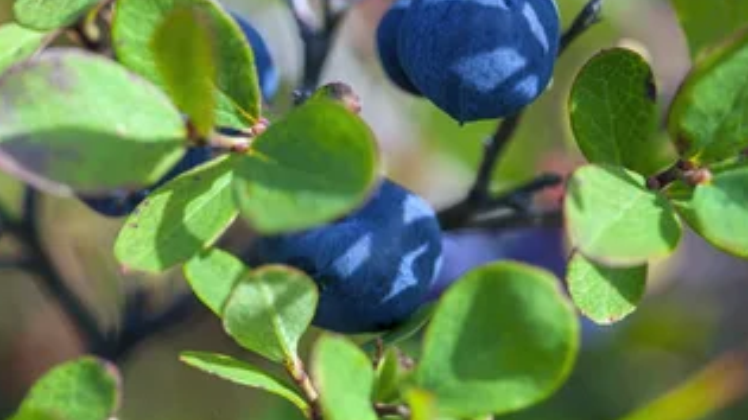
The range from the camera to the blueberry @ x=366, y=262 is 13.8 cm.
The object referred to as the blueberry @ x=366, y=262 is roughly 1.1 cm long.
